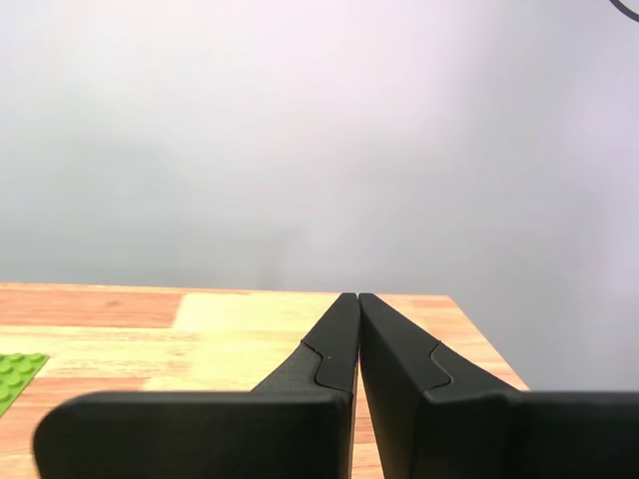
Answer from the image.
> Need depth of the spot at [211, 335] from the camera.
42.0 centimetres
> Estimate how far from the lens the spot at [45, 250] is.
97.8 centimetres
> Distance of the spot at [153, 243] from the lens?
100.8 centimetres
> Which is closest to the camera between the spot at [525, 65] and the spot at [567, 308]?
The spot at [525, 65]
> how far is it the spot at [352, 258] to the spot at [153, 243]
52.4 centimetres
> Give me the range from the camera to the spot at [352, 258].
108.5 centimetres
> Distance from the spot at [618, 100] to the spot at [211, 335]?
114.6 centimetres
